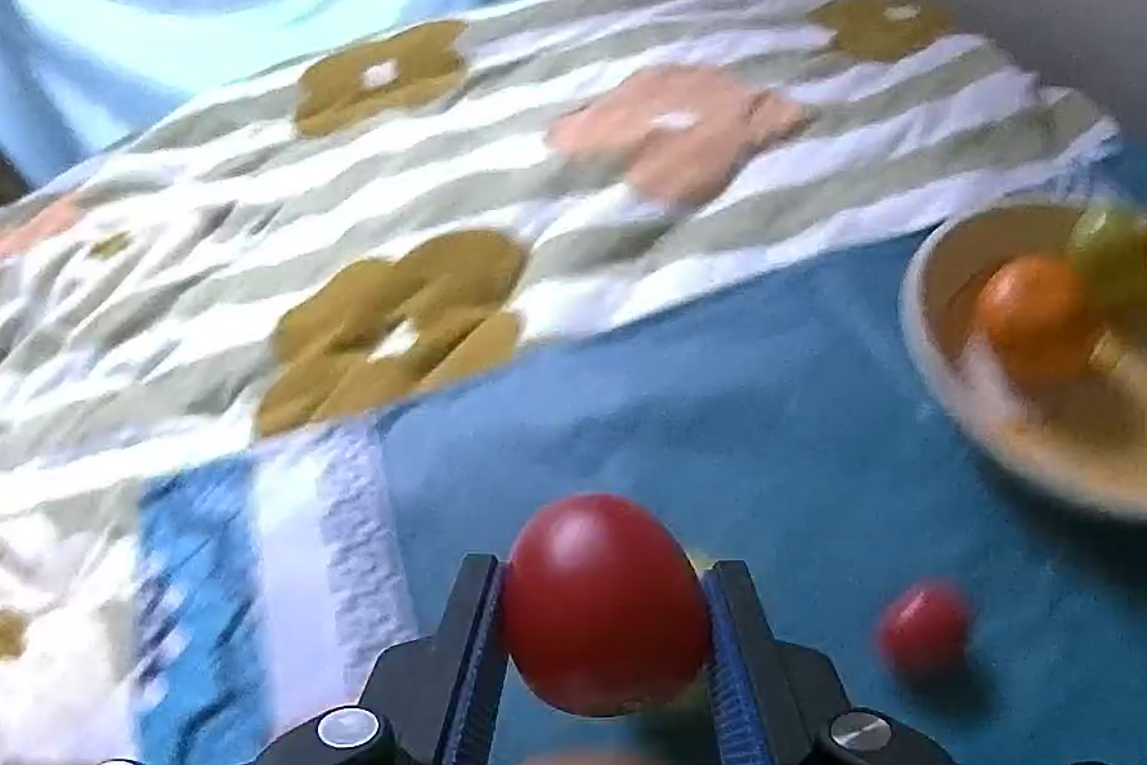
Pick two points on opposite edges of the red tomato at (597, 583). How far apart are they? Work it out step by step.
Physical span ≈ 3.3 cm
Edge pixels: (578, 496), (625, 710)
Apparent span = √((625 - 578)² + (710 - 496)²) = 219 px
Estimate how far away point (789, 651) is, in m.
0.09
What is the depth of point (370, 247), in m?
0.78
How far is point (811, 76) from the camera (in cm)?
91.8
